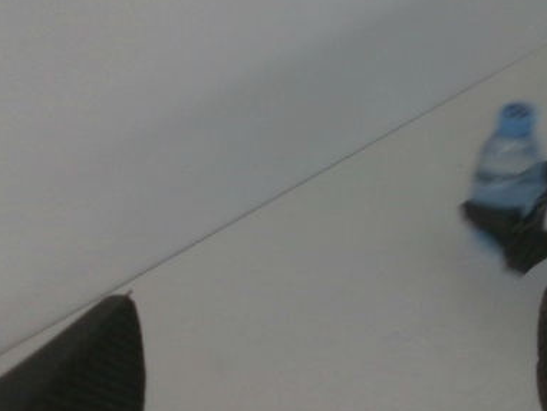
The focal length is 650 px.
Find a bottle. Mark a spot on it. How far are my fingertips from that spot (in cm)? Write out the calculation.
Where the fingertips would meet: pixel (341, 339), depth ≈ 11.9 cm
Bottle: pixel (508, 181), depth ≈ 58.7 cm
Ahead = object depth − fingertip depth = 58.7 − 11.9 = 46.8 cm
Right of the fingertips ≈ 16.7 cm
Down from the fingertips ≈ -2.1 cm
Distance = √(ahead² + right² + down²) = √(46.8² + 16.7² + (-2.1)²) = 49.7 cm
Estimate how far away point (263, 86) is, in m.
0.640
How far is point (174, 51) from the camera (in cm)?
55.3
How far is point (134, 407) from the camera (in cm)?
11.2
